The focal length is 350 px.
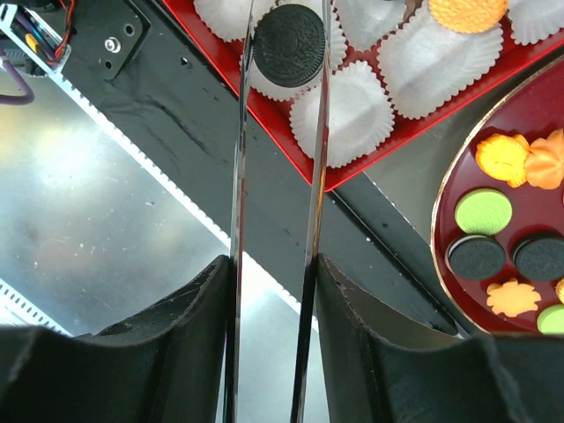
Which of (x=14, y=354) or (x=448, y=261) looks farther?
(x=448, y=261)

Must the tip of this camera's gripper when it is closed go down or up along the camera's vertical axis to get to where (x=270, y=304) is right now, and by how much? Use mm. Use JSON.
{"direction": "down", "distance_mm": 87}

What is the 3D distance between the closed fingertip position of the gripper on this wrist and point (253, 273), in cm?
25.4

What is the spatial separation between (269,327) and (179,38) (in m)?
0.33

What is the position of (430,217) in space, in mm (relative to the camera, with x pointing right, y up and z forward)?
(139, -3, 323)

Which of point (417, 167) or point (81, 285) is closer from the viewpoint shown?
point (417, 167)

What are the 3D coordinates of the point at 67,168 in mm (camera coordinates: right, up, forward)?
(-244, 52, 389)

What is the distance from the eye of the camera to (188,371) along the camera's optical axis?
7.2 cm

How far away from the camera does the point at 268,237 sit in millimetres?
369

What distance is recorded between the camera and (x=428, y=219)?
32.5 centimetres

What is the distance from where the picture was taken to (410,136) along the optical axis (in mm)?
242

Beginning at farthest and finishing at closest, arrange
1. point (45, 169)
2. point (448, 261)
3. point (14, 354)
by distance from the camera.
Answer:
point (45, 169), point (448, 261), point (14, 354)

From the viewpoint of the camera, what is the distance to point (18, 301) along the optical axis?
20.14 inches

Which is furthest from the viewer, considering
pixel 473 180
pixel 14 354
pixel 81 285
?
pixel 81 285

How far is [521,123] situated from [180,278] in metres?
0.38

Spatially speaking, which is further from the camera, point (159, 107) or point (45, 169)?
point (45, 169)

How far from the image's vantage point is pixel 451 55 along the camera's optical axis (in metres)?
0.26

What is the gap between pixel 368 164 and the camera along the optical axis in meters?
0.26

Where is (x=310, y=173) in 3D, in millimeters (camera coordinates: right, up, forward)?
(23, 34, 282)

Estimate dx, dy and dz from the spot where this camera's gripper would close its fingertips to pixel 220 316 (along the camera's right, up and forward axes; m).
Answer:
(-0.016, -0.013, -0.039)

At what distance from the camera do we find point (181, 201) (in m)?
0.37

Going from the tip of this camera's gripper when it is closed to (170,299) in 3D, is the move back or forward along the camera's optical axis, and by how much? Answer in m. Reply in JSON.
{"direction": "back", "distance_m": 0.055}

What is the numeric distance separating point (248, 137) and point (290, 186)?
0.202ft

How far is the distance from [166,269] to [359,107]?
29.5 cm

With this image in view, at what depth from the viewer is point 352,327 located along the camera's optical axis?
0.252ft

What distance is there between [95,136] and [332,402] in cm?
36.3

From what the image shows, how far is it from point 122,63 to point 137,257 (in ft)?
0.74
